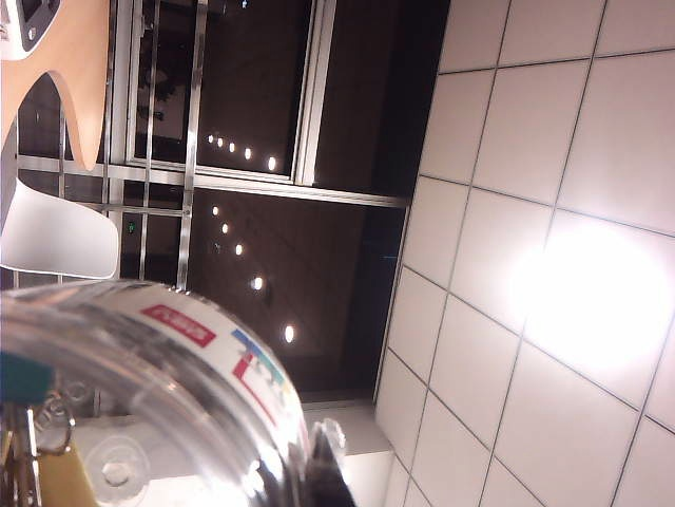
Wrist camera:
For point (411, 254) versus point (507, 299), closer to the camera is point (507, 299).
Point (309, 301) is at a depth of 3.26 m.
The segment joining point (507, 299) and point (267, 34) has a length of 1.96 m.
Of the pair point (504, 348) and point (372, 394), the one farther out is point (372, 394).
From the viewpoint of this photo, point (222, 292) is 3.03 m away.
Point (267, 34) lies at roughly 2.75 m from the camera.
